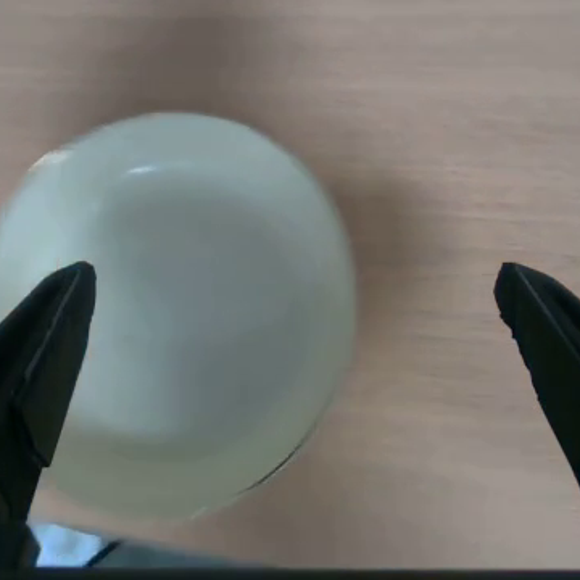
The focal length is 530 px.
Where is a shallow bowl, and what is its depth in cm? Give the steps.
Location: (169, 306)
Edge pixels: (82, 135), (260, 483)
Size in the image = √((260 - 82)² + (483 - 135)²) = 391 px
True size ≈ 15.1 cm
Depth = focal length · true size / size in the image = 530 · 15.1 / 391 = 20.5 cm
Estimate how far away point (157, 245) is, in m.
0.22
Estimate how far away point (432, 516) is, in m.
0.19
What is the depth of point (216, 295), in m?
0.21
